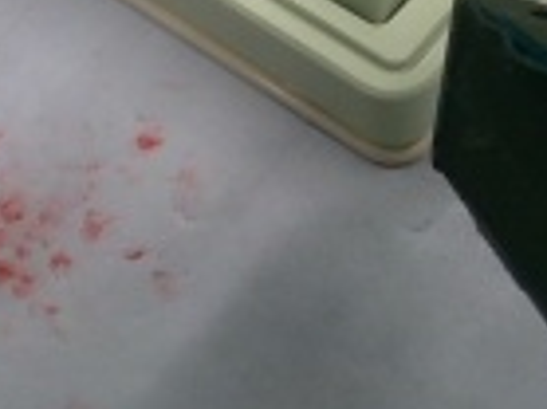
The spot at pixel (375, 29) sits 12.7 centimeters from the camera.
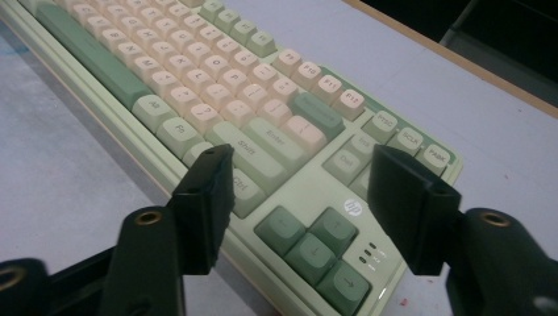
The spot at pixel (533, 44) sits 123.3 centimeters from the camera.
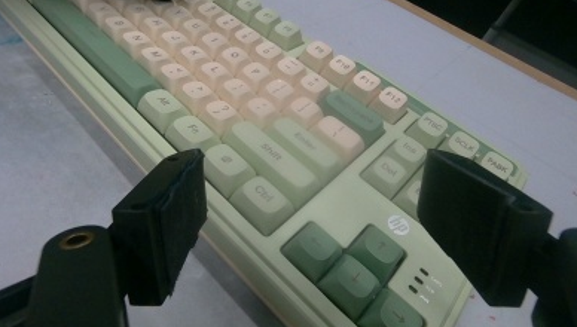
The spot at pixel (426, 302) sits 12.5 centimeters from the camera.
